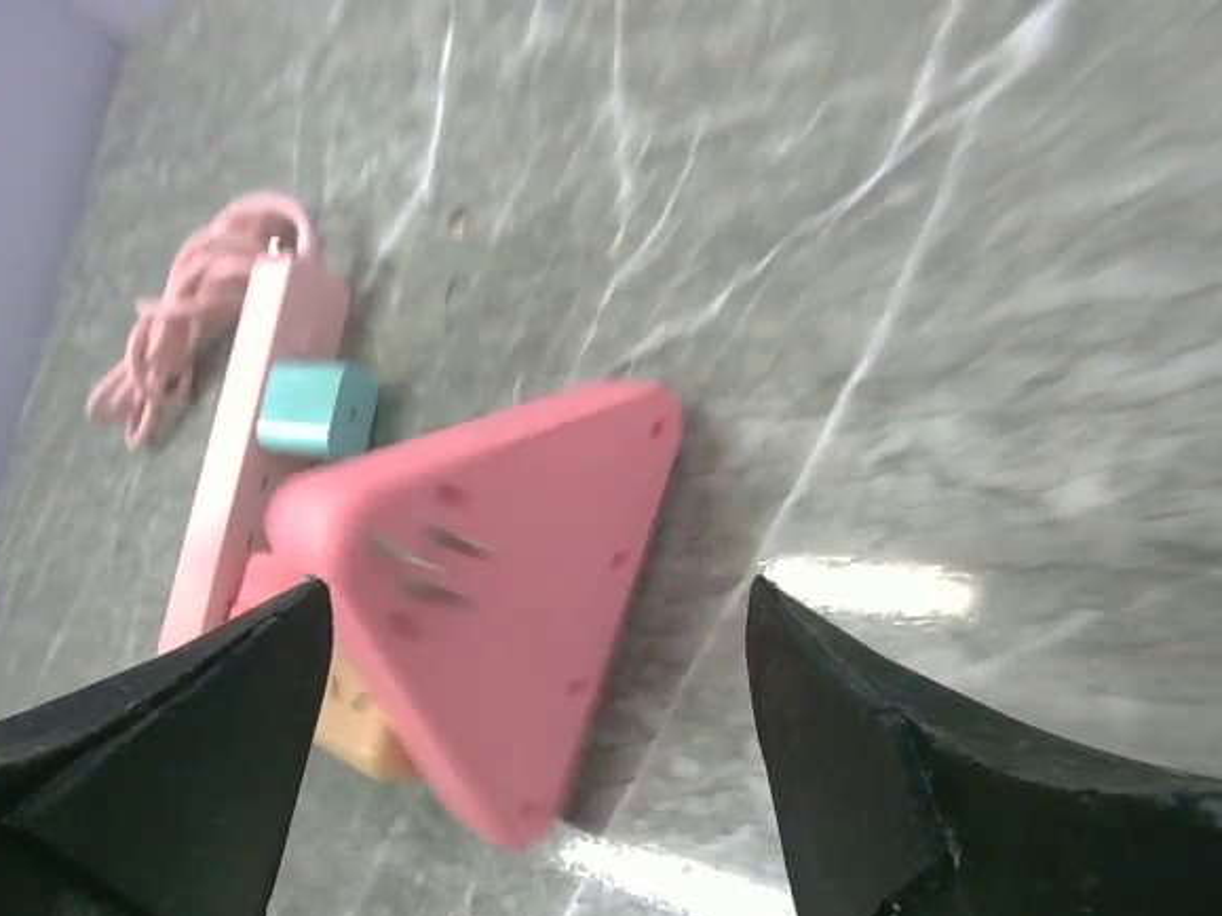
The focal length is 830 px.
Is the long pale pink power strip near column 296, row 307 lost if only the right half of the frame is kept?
yes
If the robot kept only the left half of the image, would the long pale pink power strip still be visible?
yes
